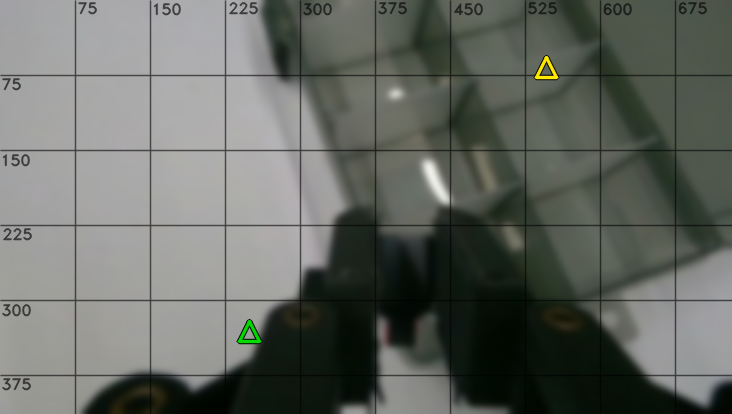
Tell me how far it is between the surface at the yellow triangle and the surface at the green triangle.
17.4 cm
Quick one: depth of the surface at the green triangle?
19.3 cm
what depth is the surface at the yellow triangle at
20.3 cm
